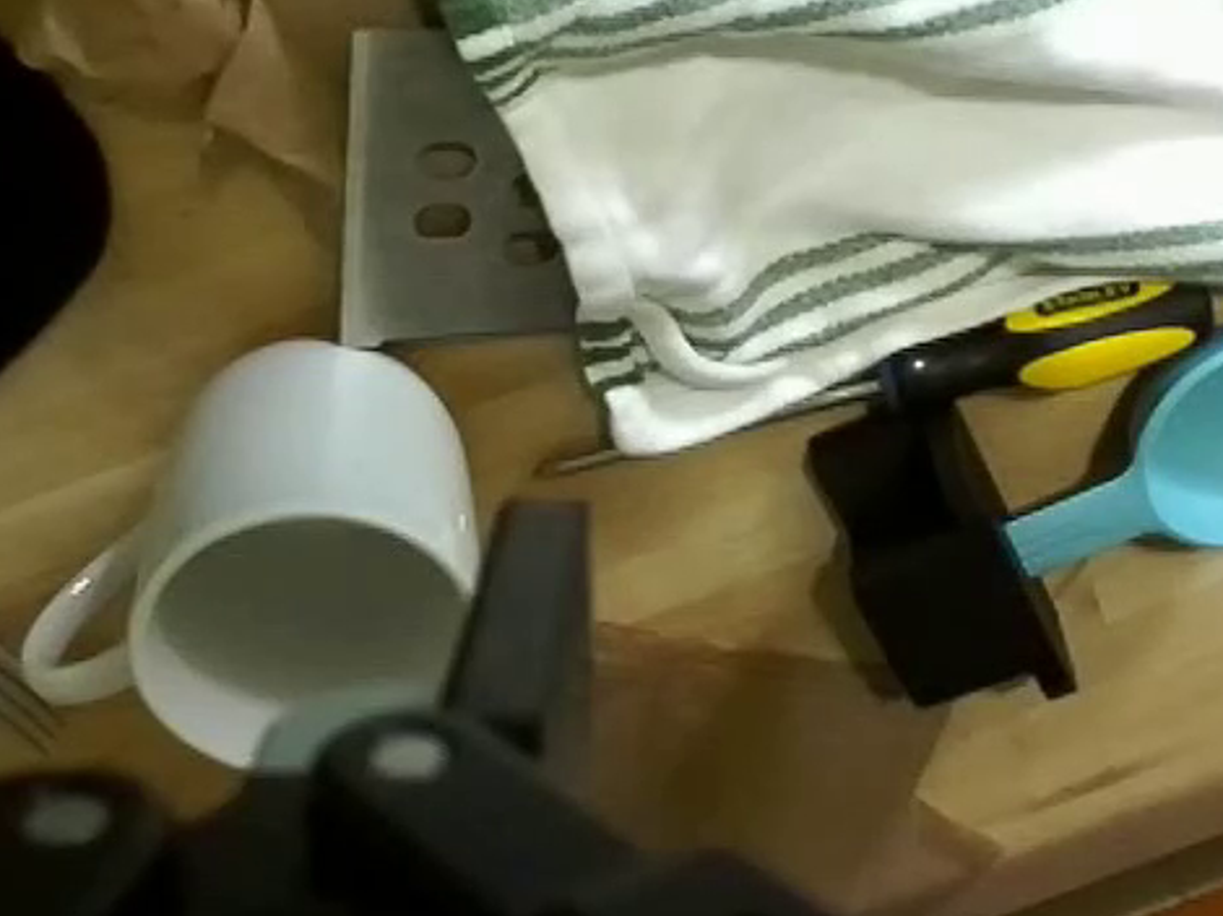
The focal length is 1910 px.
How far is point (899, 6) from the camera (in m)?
0.461
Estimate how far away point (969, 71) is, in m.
0.486
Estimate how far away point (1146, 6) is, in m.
0.491
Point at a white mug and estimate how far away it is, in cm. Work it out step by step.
Pixel: (230, 555)
Edge pixels: (178, 734), (428, 388)
Apparent size = sqrt((428 - 178)^2 + (734 - 388)^2) = 427 px
Physical size ≈ 10.5 cm
Distance = focal length * physical size / apparent size = 1910 * 10.5 / 427 = 47.0 cm
